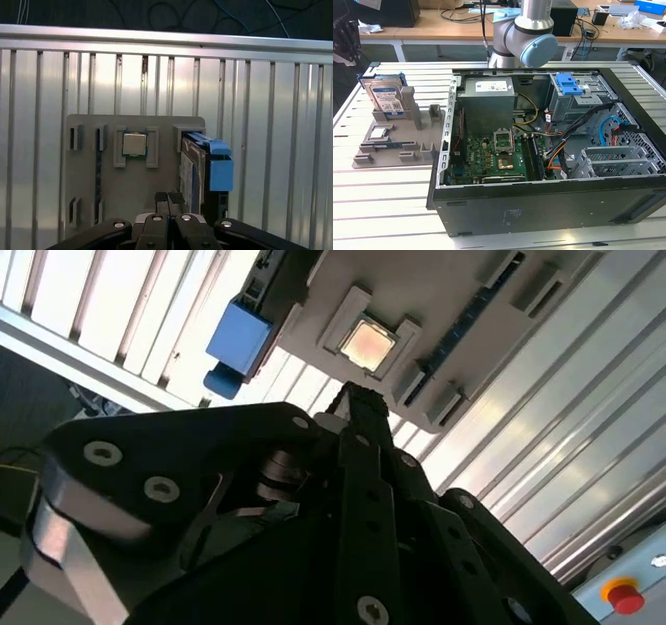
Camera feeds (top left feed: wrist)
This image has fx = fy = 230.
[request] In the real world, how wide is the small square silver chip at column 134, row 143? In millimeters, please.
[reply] 33
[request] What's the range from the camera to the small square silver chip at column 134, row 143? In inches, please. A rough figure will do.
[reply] 13
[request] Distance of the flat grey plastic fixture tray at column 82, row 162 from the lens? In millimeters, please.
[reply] 344
